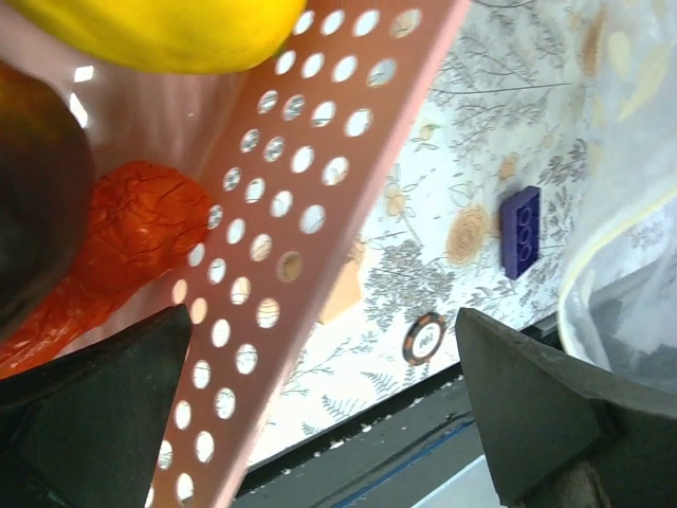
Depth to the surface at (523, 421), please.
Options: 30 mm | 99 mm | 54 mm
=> 99 mm
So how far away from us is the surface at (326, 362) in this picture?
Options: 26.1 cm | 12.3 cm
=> 26.1 cm
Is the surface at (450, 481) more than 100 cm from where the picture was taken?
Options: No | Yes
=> No
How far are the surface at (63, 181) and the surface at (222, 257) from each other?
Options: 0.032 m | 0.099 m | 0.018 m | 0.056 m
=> 0.056 m
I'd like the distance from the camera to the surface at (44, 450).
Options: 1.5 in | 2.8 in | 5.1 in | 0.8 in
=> 2.8 in
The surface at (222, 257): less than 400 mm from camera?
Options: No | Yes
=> Yes
